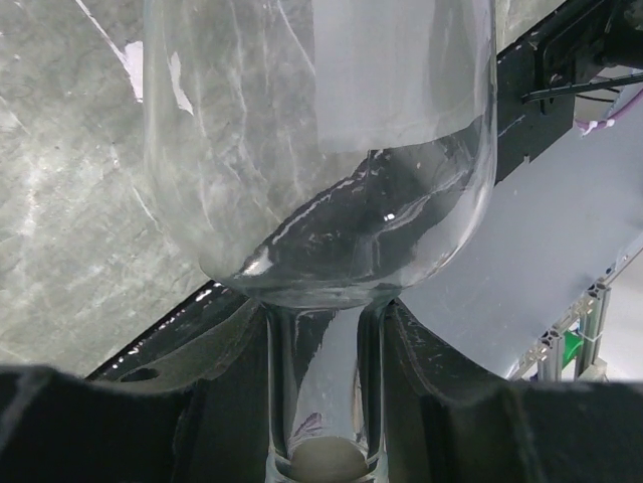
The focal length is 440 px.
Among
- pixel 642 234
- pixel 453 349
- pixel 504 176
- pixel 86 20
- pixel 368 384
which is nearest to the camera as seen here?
pixel 453 349

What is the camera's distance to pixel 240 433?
0.088 m

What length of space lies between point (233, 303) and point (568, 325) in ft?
2.114

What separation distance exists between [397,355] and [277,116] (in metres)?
0.059

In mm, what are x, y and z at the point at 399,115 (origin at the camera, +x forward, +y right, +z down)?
(100, 18, -29)

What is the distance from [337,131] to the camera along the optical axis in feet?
0.326

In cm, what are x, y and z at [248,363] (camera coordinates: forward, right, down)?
(9.3, -1.5, 2.6)

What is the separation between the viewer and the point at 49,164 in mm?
207

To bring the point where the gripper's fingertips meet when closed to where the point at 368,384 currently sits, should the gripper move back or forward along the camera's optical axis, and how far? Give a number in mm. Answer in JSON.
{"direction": "back", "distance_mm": 28}

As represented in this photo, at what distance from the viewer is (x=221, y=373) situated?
76 millimetres

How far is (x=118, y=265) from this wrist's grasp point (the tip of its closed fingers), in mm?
153

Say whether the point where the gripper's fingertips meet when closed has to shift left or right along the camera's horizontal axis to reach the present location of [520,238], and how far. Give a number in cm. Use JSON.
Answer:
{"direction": "right", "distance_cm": 22.5}

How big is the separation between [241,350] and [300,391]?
0.129 feet

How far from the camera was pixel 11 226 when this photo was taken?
212 millimetres

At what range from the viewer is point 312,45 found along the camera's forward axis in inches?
3.76

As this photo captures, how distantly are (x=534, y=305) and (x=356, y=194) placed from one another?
592 mm

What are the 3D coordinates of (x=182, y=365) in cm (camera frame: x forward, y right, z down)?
(8.0, -2.5, 2.3)

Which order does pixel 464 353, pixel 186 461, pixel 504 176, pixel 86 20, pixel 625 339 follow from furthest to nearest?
pixel 625 339
pixel 464 353
pixel 504 176
pixel 86 20
pixel 186 461

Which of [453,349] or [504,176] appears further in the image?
[504,176]

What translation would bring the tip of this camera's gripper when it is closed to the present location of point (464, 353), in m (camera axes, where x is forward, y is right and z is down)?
(0.400, 0.182, 0.127)

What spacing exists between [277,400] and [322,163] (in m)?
0.068

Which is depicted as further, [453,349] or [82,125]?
[82,125]

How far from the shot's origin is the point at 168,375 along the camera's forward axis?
7.4 centimetres

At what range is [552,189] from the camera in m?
0.466

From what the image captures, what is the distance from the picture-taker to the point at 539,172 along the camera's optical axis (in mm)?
432

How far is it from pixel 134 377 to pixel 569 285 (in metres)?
0.699

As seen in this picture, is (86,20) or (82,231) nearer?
(86,20)
